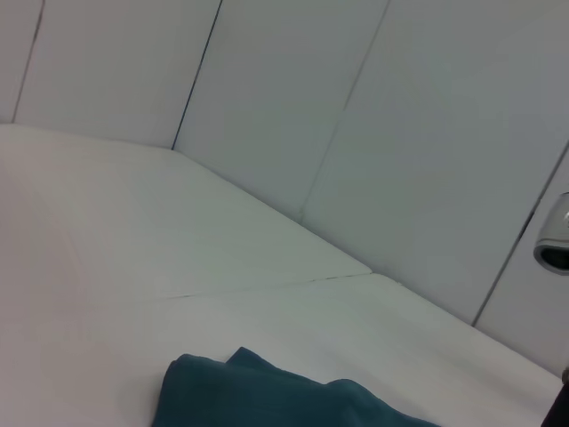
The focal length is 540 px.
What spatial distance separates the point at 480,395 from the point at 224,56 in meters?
0.870

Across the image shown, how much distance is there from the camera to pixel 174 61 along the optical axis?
1.173 metres

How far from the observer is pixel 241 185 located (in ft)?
3.852

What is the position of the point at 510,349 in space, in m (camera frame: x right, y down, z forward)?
(0.357, 0.203, 0.842)

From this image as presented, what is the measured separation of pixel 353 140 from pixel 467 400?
54.5 cm

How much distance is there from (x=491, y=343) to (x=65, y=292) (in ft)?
2.032

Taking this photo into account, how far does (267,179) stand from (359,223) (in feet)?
0.776

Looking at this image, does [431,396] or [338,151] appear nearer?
[431,396]

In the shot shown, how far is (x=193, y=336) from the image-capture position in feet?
1.696

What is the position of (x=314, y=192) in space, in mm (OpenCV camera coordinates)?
(71, -49, 1070)

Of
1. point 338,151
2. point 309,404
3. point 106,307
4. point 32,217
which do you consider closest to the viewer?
point 309,404

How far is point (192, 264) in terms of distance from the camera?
26.80 inches

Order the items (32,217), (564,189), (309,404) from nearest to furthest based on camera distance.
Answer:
1. (309,404)
2. (32,217)
3. (564,189)

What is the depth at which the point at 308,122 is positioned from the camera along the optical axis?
42.44 inches

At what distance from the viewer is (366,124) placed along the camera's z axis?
100.5 centimetres

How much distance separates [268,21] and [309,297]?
2.164 ft

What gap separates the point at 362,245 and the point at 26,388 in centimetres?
71.5

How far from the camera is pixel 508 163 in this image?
856 millimetres

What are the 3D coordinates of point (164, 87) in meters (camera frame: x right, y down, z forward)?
(-0.249, -0.282, 1.182)

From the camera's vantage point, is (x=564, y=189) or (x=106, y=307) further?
(x=564, y=189)

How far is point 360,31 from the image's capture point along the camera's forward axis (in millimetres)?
1015

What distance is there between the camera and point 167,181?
3.318 ft

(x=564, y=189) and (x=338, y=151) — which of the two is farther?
(x=338, y=151)
